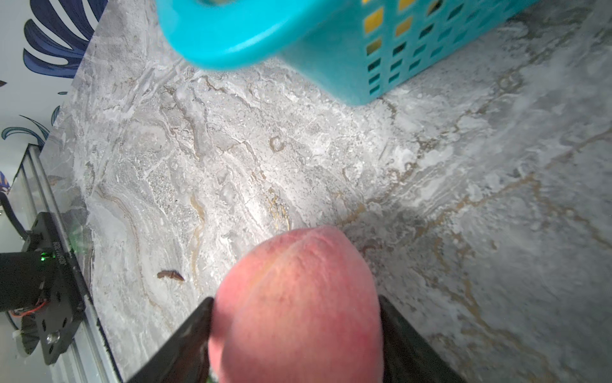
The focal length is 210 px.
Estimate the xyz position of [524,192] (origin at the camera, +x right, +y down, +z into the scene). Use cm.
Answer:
(10.4, 0.2, 9.7)

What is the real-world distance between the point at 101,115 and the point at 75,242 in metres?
0.167

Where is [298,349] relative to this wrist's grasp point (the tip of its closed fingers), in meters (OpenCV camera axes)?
(0.000, -0.004, -0.030)

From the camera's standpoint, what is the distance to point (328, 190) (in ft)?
0.457

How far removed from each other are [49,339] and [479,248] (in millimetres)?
400

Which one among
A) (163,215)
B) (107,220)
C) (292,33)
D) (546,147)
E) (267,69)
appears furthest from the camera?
(107,220)

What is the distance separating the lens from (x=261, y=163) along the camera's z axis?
0.167 m

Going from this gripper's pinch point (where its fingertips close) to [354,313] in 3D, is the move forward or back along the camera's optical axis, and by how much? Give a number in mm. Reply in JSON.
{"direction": "back", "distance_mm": 21}

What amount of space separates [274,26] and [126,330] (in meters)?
0.280

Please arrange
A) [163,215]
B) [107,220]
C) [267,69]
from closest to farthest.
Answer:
[267,69] < [163,215] < [107,220]

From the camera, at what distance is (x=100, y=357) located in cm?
21.6

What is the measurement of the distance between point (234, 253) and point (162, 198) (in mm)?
107

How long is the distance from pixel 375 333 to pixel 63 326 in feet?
1.123

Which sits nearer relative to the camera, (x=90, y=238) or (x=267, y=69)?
(x=267, y=69)

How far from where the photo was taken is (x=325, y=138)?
14.6cm

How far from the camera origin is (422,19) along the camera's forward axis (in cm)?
7.5

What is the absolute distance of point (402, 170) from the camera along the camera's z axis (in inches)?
4.78

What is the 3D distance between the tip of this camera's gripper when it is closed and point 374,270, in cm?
5.0

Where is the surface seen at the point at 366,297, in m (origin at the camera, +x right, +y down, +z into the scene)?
(0.027, 0.039, 0.082)

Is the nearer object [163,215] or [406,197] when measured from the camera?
[406,197]

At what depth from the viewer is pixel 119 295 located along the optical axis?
22.1 centimetres

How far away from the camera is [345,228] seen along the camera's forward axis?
130 millimetres

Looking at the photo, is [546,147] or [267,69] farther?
[267,69]

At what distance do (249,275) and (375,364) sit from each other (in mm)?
53

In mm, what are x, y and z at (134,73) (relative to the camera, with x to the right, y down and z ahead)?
(-216, -141, 285)

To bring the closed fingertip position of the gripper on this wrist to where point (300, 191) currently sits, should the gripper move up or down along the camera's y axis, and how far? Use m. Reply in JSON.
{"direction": "up", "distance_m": 0.048}

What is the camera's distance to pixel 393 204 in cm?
12.1
